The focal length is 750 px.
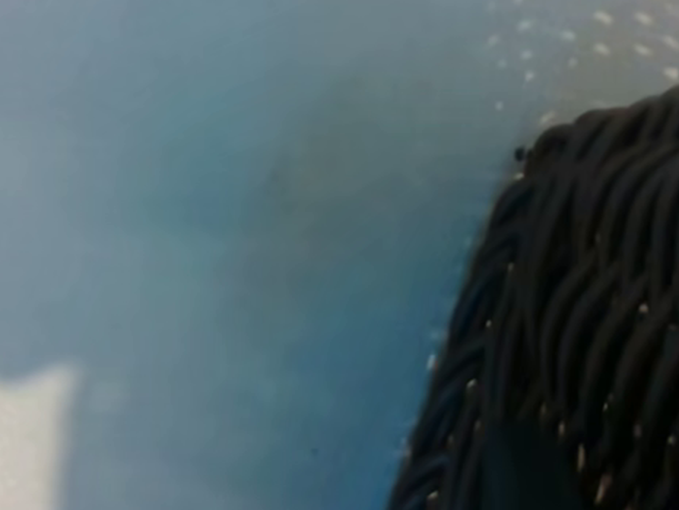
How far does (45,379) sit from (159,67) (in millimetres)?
57

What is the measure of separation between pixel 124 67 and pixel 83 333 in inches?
1.84

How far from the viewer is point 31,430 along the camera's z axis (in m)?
0.133

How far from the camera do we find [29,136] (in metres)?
0.114

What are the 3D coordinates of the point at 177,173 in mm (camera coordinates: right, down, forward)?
(-28, -14, 130)

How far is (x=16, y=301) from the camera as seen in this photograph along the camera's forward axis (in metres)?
0.123

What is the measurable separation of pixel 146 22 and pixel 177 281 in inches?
1.83

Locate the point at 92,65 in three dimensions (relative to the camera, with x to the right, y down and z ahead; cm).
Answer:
(-3.8, -3.0, 11.5)

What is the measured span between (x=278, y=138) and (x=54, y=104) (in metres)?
0.041

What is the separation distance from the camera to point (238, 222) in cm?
14.1

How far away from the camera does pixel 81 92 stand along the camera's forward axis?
11.6cm

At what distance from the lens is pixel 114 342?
0.136 metres

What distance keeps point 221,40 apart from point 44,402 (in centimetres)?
7.0

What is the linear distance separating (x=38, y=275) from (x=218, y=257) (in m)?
0.032

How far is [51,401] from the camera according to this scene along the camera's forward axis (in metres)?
0.133

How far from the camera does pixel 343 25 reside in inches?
5.45

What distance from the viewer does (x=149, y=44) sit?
4.68 inches

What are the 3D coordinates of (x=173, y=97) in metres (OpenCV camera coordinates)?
(-0.028, -0.026, 0.124)
